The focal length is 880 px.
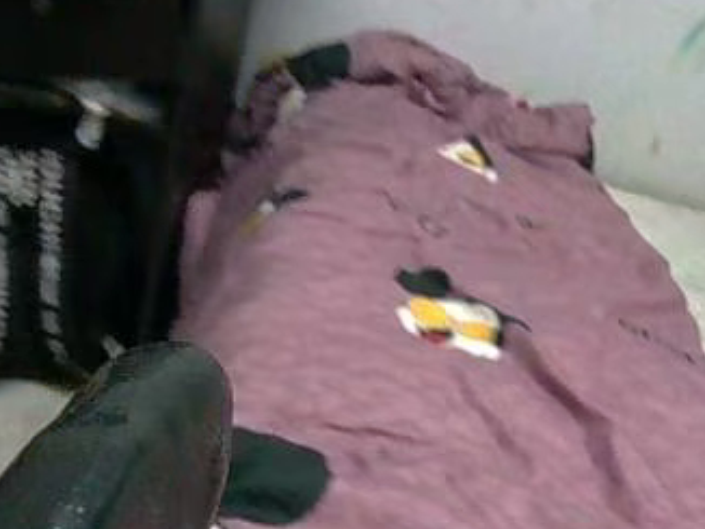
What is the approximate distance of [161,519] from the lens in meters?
0.078

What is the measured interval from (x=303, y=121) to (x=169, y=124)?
0.556 feet

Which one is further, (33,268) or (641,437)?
(33,268)

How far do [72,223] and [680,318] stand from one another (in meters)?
0.725

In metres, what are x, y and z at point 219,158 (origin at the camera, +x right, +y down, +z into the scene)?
(-0.194, -0.154, 1.352)

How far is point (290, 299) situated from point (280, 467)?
9.53 inches

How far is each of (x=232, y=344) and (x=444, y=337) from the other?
170 mm

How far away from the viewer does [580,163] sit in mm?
1332

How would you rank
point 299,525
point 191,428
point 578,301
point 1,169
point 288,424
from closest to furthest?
point 191,428 → point 299,525 → point 288,424 → point 578,301 → point 1,169

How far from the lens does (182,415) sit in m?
0.085

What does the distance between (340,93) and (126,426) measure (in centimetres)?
119.9

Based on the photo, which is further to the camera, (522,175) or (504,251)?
(522,175)

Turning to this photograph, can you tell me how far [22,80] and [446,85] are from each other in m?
0.575

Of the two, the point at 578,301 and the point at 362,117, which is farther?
the point at 362,117

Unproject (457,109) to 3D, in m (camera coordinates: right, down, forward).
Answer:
(0.155, -0.226, 1.298)

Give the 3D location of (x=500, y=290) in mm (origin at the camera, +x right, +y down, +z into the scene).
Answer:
(138, 24, 806)

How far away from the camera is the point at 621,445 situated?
1.818 ft

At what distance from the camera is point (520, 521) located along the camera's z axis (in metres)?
0.472

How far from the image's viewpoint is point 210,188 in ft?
4.152

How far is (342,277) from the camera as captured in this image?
748 millimetres

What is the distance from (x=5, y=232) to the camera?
109.1cm

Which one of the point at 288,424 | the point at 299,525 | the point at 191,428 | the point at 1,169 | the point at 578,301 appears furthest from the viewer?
the point at 1,169

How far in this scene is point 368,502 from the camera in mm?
447
